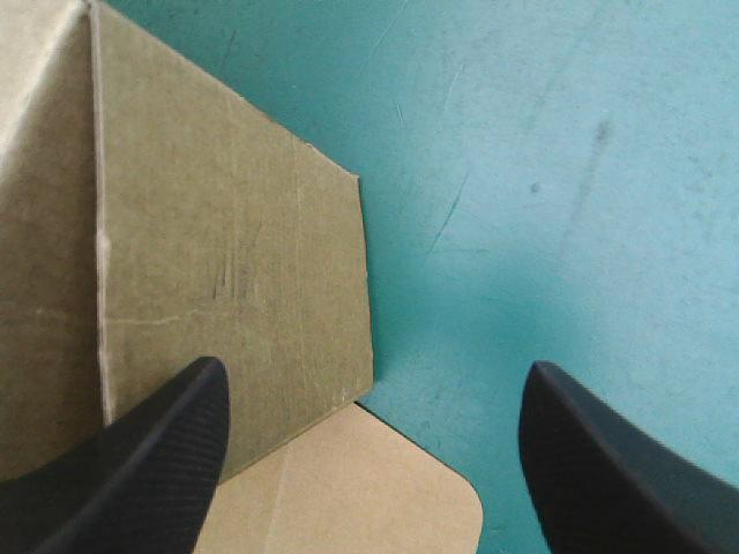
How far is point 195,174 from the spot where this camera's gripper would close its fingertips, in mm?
68

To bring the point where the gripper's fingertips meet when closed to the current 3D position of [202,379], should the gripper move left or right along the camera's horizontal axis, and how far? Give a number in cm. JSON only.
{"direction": "left", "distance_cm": 3.2}

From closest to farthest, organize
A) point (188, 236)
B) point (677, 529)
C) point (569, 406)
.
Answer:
point (677, 529) < point (569, 406) < point (188, 236)

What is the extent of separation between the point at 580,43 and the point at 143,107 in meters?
0.21

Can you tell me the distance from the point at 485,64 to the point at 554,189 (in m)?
0.07

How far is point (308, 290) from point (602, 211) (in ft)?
0.47

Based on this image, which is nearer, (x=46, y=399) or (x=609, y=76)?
(x=46, y=399)

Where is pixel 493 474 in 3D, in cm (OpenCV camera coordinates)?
(5.9, 10.5, 26.9)

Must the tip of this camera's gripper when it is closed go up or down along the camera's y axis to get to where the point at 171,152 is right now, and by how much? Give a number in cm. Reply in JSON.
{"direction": "up", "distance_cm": 5.4}

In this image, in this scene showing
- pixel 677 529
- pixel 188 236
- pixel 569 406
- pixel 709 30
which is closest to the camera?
pixel 677 529

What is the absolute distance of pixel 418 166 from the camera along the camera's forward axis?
0.28 m

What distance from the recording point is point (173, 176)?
0.423ft

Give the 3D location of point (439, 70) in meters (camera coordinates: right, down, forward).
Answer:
(0.035, -0.088, 0.280)

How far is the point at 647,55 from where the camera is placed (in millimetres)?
258

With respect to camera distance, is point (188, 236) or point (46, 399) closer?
point (46, 399)

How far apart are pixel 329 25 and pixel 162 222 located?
204mm

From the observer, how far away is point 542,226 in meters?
0.27

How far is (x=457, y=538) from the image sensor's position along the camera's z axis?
27.2 cm

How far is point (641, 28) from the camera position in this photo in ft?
0.85

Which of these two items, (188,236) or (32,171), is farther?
(188,236)

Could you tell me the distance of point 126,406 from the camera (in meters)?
0.11

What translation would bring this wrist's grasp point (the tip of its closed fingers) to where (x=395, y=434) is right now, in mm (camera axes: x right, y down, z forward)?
(12, 58, 159)

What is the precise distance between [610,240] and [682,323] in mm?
47

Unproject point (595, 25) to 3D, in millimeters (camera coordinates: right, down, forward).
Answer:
(104, -103, 263)

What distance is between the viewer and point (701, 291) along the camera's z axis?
25.0cm

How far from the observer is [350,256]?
259 mm

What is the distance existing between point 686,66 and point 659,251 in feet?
0.27
